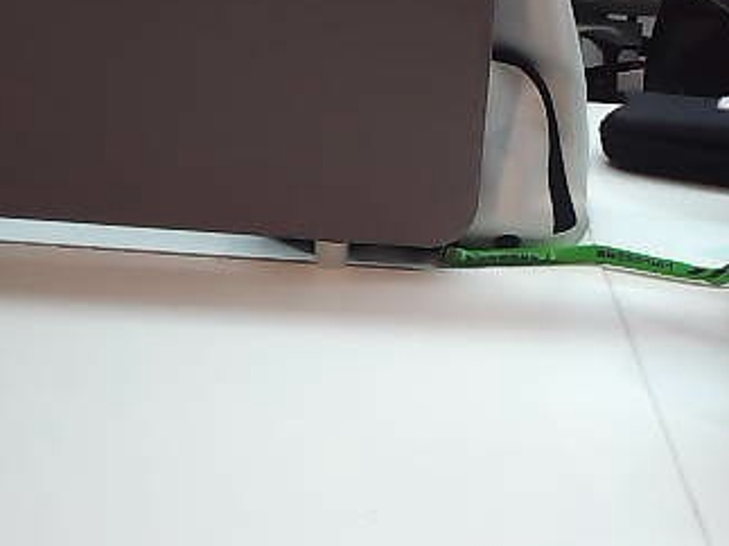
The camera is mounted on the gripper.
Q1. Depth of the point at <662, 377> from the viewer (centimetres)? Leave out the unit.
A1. 58.5

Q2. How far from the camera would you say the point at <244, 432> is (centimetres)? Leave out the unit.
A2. 50.8

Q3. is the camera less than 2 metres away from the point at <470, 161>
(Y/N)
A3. Y.

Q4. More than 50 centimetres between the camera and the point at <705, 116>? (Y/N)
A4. Y.

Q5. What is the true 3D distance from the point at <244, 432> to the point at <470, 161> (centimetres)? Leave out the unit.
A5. 28.0

